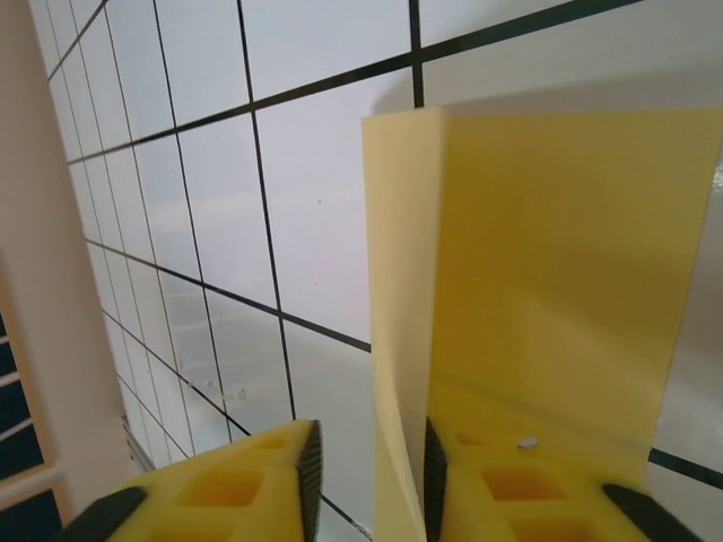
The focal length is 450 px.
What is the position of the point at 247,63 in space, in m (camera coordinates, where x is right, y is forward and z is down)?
(-0.050, 0.197, -0.094)

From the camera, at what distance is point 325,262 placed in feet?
0.609

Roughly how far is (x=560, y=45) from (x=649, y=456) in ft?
0.319

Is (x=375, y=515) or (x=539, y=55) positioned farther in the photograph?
(x=375, y=515)

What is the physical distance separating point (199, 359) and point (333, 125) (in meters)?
0.246

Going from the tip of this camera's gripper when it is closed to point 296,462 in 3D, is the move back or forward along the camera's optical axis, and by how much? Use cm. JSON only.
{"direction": "back", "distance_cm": 2.1}

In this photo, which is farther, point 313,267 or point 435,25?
point 313,267

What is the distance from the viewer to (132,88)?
319 millimetres

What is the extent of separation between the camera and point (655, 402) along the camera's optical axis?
0.101 meters

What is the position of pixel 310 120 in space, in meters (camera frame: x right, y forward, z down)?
(-0.020, 0.173, -0.060)

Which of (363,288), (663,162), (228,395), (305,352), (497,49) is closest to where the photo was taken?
(663,162)

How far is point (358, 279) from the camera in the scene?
0.564 feet

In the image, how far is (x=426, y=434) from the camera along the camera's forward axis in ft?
0.290

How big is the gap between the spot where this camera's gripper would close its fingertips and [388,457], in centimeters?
10.0

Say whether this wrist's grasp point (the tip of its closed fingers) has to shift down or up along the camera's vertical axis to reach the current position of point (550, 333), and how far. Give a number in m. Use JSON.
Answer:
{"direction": "up", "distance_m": 0.019}

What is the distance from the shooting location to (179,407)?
425 mm

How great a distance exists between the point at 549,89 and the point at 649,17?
22 millimetres

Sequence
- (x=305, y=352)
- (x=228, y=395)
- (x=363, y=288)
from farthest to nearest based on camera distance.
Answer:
(x=228, y=395) > (x=305, y=352) > (x=363, y=288)

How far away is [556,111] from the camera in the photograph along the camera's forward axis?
0.336ft

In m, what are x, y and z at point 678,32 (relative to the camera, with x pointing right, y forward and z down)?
(0.059, 0.083, -0.046)

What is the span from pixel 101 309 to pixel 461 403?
65.4 centimetres

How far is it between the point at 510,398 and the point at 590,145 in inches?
2.87

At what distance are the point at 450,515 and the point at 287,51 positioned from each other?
6.63 inches

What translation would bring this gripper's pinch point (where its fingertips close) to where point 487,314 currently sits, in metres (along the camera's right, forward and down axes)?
(0.035, 0.037, -0.023)

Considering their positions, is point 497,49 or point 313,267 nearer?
point 497,49

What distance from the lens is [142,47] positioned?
28.7cm

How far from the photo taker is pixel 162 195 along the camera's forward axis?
32.3cm
